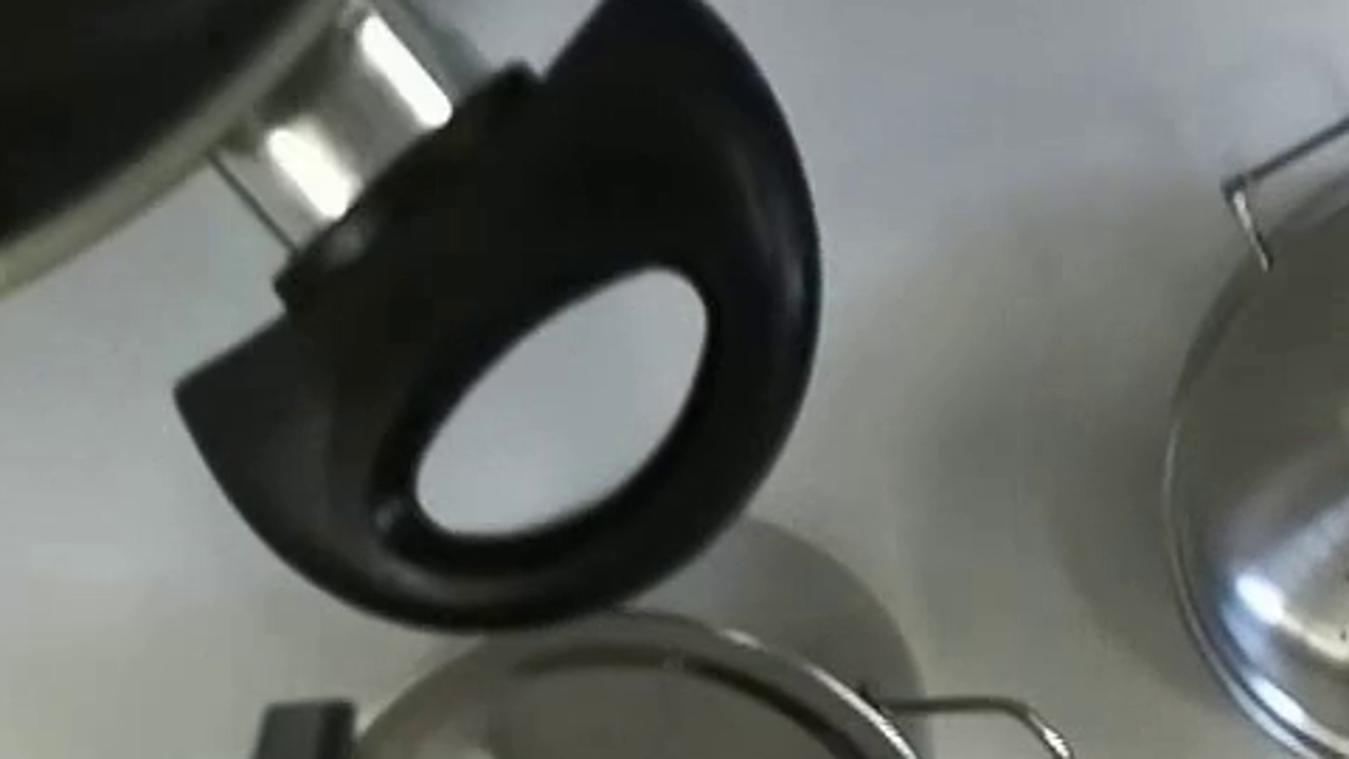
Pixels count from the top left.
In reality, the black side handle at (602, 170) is 0.076 meters wide.
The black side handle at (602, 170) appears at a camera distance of 0.228 meters.
